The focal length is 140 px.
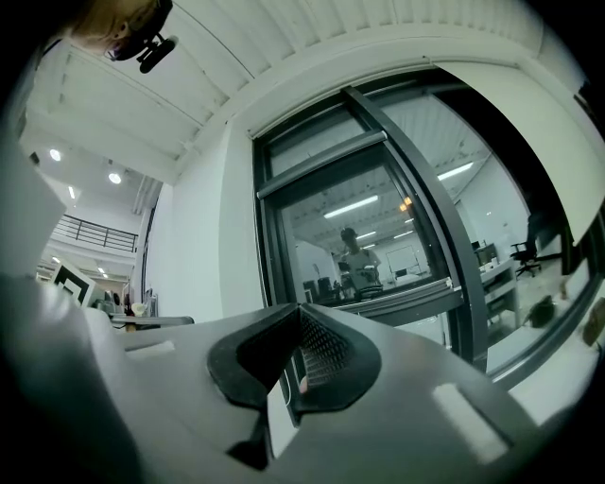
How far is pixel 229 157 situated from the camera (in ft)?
2.441

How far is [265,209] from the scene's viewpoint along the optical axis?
815mm

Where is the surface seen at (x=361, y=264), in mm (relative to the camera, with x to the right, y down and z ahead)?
(268, 126, 605)

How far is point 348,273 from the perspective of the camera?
0.624 meters

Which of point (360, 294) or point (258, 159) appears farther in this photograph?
point (258, 159)

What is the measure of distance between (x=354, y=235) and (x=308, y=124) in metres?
0.991

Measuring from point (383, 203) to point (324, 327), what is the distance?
0.680 metres

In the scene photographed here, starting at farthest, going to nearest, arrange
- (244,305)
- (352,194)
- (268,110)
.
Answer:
(268,110) > (352,194) > (244,305)

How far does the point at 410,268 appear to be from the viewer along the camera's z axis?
49.6 centimetres

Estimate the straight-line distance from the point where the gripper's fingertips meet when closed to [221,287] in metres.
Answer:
0.510

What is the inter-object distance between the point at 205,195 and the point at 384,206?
94.9cm

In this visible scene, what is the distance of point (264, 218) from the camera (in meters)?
0.792

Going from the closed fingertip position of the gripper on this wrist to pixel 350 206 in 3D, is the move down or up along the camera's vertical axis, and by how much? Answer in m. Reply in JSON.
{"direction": "up", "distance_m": 0.201}

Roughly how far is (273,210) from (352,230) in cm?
48.9

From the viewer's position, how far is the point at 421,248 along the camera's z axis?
490mm

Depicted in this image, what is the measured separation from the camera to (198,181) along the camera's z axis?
83.7 cm

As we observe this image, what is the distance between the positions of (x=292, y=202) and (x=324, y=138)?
566mm

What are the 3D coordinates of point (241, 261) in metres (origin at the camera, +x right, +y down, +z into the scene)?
(-0.278, 0.117, 0.623)

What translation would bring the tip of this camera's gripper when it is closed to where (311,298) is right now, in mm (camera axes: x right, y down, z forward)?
(55, 259, 572)

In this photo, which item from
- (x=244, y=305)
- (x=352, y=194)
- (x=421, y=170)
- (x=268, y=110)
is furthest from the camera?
(x=268, y=110)

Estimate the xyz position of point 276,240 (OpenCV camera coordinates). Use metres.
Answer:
(-0.145, 0.025, 0.808)

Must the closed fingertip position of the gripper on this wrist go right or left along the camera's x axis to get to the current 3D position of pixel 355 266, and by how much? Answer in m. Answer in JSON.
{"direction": "right", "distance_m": 0.252}

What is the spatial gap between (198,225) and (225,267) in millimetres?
333

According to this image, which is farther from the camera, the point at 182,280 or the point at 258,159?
the point at 258,159

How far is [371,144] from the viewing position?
0.550 metres

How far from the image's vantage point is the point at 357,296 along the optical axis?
1.895 feet

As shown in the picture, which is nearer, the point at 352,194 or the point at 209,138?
the point at 352,194
